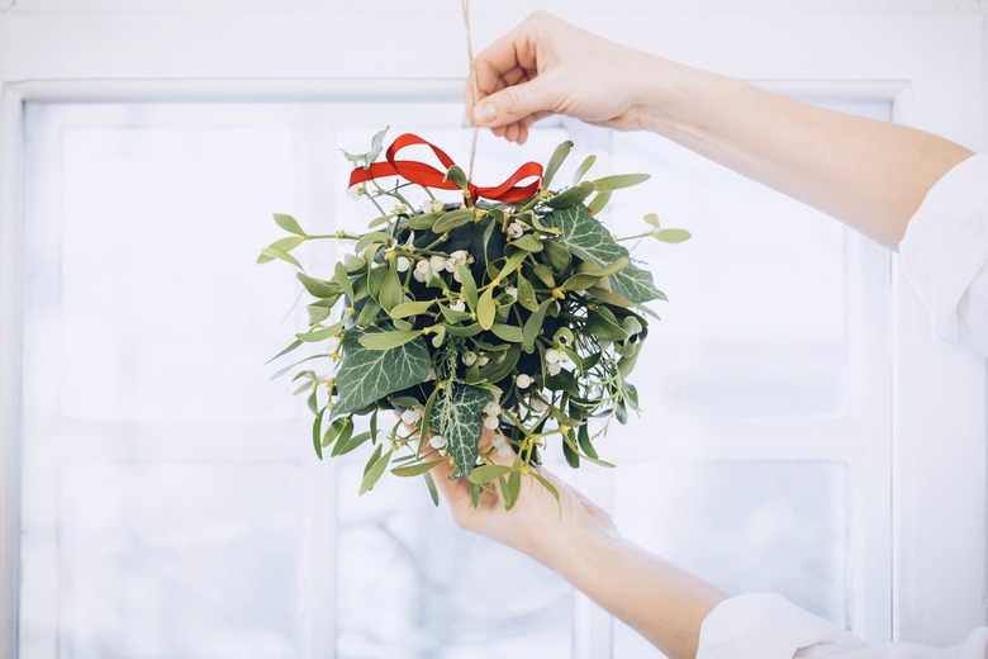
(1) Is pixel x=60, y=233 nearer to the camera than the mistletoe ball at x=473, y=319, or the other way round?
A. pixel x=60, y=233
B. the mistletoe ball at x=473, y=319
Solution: B.
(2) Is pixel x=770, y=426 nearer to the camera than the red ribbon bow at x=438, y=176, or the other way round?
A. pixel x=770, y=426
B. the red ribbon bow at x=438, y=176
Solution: B.
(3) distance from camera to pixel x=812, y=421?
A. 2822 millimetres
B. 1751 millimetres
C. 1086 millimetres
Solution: C.
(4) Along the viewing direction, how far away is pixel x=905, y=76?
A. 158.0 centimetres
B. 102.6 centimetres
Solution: B.
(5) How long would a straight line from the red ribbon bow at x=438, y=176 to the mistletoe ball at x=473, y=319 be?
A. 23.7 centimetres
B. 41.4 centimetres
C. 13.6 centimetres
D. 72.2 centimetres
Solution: C.
